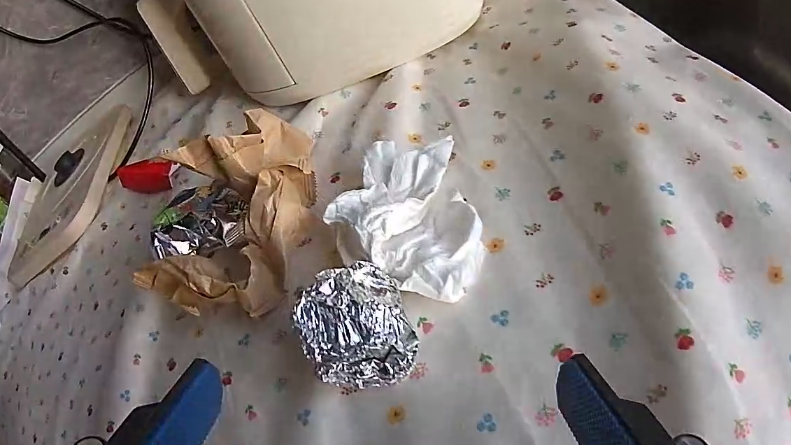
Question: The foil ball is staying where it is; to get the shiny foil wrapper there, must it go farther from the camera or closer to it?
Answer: closer

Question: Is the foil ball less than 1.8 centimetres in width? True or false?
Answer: False

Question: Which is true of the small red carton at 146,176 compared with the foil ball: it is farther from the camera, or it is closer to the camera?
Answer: farther

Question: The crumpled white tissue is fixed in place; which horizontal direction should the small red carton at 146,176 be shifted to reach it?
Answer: right

